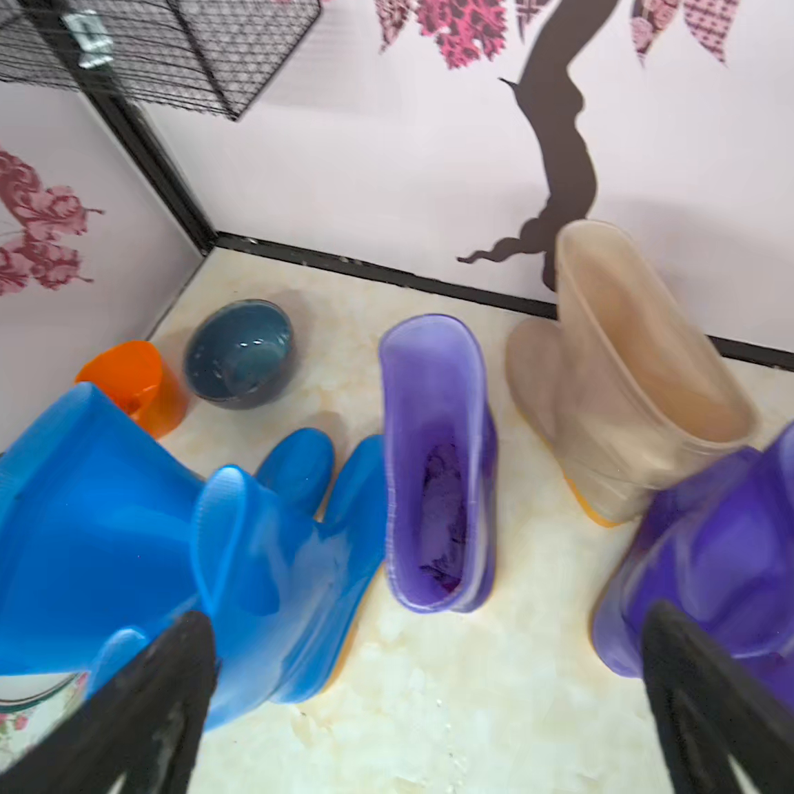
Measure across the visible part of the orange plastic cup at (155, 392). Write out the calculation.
Physical size ≈ 12.5 cm
Endpoints: (101, 354), (185, 413)
Apparent size = √((185 − 101)² + (413 − 354)²) = 103 px
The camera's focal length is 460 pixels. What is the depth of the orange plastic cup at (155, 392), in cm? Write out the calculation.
Distance from the camera = focal length × physical size ÷ apparent size = 460 × 12.5 ÷ 103 = 55.8 cm
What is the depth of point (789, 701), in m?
0.19
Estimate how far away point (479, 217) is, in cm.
58.4
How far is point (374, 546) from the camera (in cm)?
46.3
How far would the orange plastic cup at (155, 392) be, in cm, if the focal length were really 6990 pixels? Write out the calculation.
Distance from the camera = focal length × physical size ÷ apparent size = 6990 × 12.5 ÷ 103 = 848.3 cm
